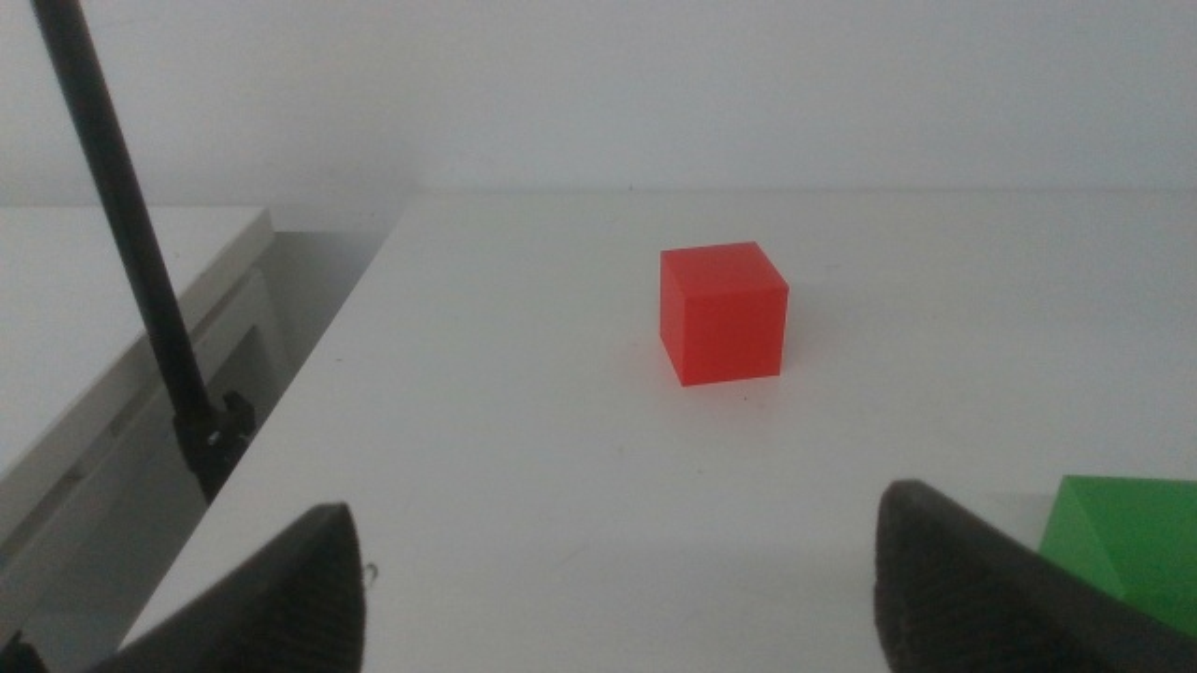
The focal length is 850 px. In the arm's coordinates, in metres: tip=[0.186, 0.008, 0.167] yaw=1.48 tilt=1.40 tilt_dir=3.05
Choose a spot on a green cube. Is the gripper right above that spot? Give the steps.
Green cube: at (1119, 539)
Going straight down, the gripper lands: below the picture
Offset right in the picture ≈ 0.154 m
Offset up in the picture ≈ 0.103 m
Picture right, in the arm's axes = (cos(yaw), sin(yaw)) = (cos(1.48), sin(1.48)) = (0.091, 0.996)
Picture up, in the arm's axes = (-sin(yaw), cos(yaw)) = (-0.996, 0.091)
Move = offset right × picture right + offset up × picture up = 0.154 × (0.091, 0.996) + 0.103 × (-0.996, 0.091) = (-0.089, 0.163) m
Goal = tip + move = (0.186, 0.008) + (-0.089, 0.163) = (0.097, 0.171) m
Distance to move = √((-0.089)² + 0.163²) = 0.186 m
Lined up (within 0.02 m)? 0.186 ≥ 0.02, so no
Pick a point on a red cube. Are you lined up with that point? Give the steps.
Red cube: at (724, 290)
Going straight down, the gripper lands: below the picture
Offset right in the picture ≈ 0.056 m
Offset up in the picture ≈ 0.266 m
Picture right, in the arm's axes = (cos(yaw), sin(yaw)) = (cos(1.48), sin(1.48)) = (0.091, 0.996)
Picture up, in the arm's axes = (-sin(yaw), cos(yaw)) = (-0.996, 0.091)
Move = offset right × picture right + offset up × picture up = 0.056 × (0.091, 0.996) + 0.266 × (-0.996, 0.091) = (-0.260, 0.080) m
Goal = tip + move = (0.186, 0.008) + (-0.260, 0.080) = (-0.074, 0.088) m
Distance to move = √((-0.260)² + 0.080²) = 0.272 m
Lined up (within 0.02 m)? 0.272 ≥ 0.02, so no
